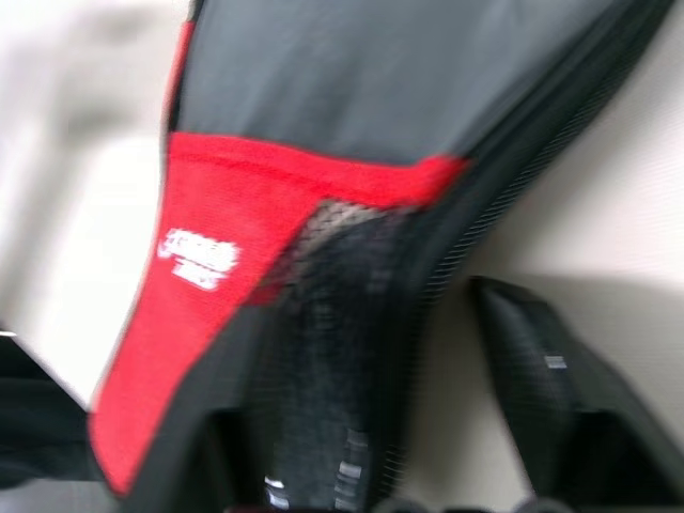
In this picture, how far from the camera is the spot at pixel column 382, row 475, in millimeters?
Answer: Around 89 millimeters.
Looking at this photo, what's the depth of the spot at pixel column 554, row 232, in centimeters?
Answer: Around 9.7 centimeters.
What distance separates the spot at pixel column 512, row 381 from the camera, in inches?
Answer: Around 3.1 inches.
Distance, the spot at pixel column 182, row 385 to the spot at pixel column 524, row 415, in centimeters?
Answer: Around 6.0 centimeters.
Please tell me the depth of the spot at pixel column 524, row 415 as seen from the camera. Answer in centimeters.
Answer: Around 7.6 centimeters.
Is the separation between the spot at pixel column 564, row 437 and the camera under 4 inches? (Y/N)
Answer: Y.
